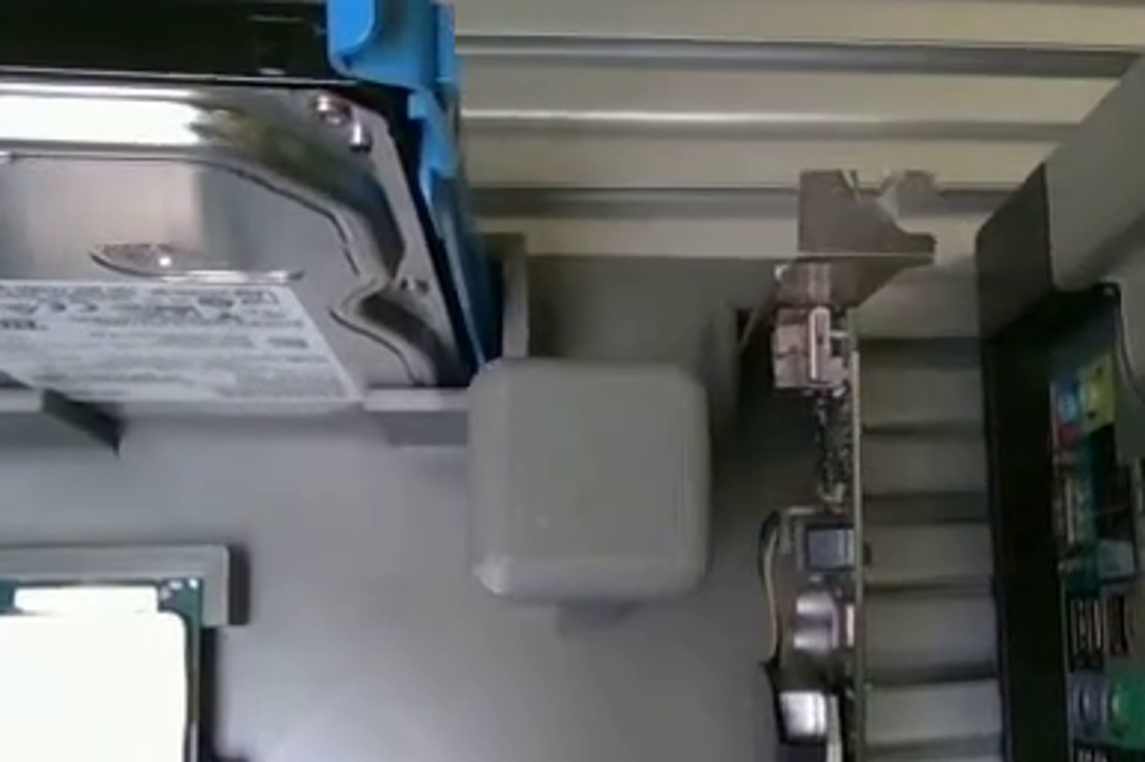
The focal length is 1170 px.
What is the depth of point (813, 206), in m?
0.158
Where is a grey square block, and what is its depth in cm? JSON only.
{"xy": [584, 447], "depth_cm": 14.0}
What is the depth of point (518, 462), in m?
0.139
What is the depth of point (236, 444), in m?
0.268
